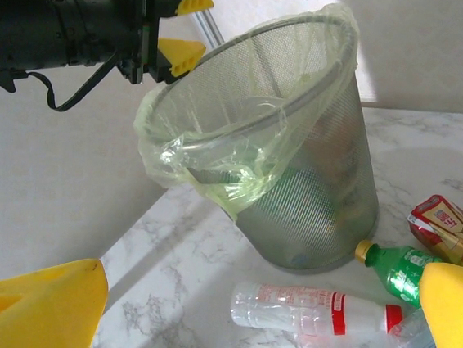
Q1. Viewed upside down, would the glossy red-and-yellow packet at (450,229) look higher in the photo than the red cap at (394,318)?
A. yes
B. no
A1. B. no

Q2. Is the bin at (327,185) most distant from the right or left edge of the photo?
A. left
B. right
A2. A. left

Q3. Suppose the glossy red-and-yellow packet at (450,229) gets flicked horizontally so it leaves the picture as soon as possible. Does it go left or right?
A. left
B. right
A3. B. right

